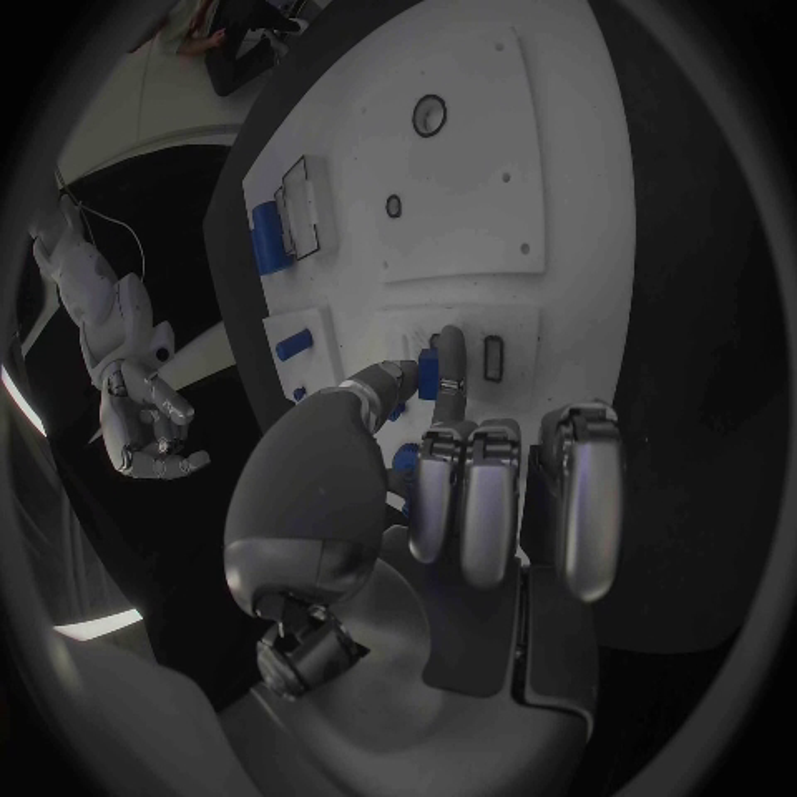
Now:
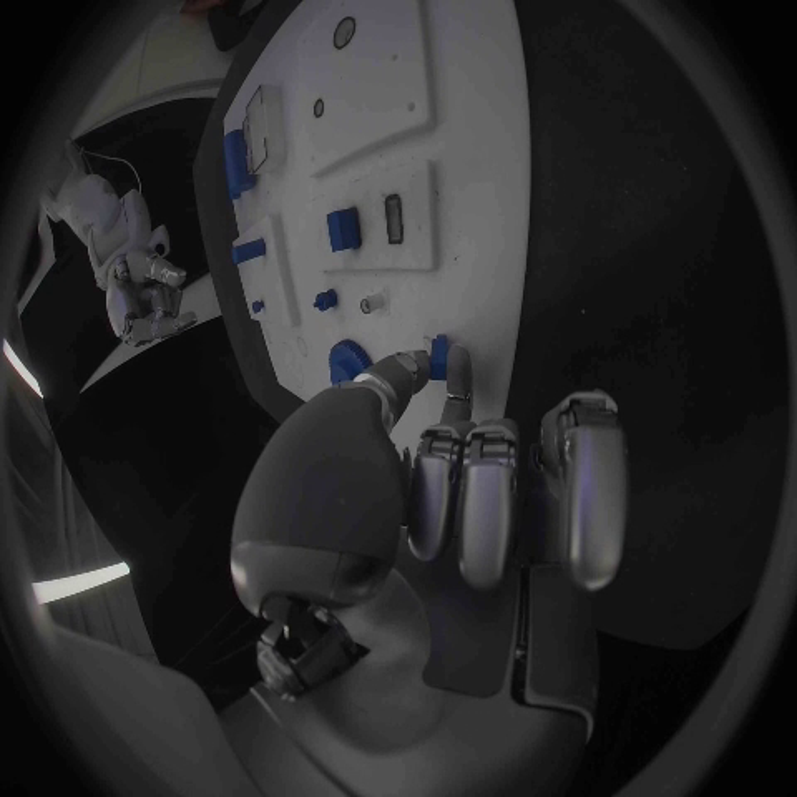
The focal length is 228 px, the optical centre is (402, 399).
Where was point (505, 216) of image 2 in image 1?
[599, 370]
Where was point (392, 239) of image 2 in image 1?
[489, 377]
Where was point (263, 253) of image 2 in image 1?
[308, 346]
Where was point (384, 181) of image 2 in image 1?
[485, 320]
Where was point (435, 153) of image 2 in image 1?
[545, 300]
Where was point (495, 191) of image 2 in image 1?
[594, 348]
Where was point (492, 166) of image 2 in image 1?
[594, 325]
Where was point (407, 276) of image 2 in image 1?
[497, 405]
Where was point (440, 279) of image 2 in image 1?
[532, 414]
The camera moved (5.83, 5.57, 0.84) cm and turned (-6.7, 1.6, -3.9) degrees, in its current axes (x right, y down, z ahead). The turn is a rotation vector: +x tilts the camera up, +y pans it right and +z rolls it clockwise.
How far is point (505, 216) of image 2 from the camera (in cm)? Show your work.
In image 1: (599, 370)
Lens distortion: too large to triangulate
Depth by eye ≈ 9.3 cm
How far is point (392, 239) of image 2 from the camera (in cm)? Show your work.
In image 1: (489, 377)
Lens distortion: too large to triangulate
Depth by eye ≈ 12.7 cm
